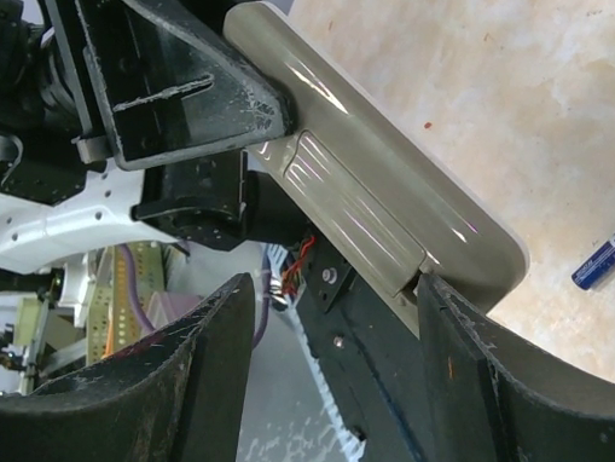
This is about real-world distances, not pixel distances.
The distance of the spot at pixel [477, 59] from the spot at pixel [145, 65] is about 223 mm.
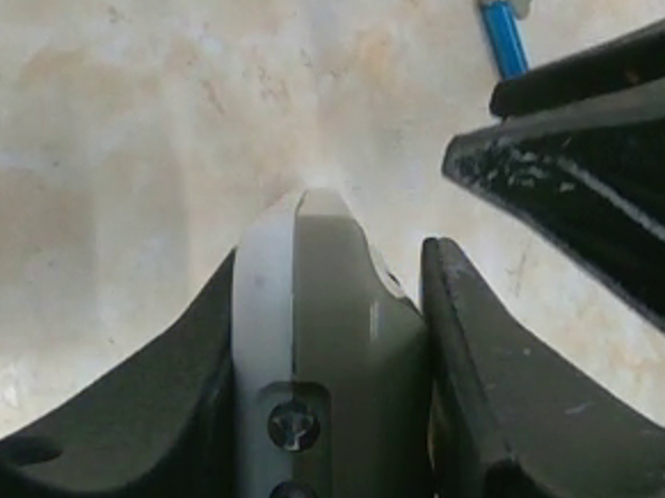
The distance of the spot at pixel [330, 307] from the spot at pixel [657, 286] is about 168 mm.
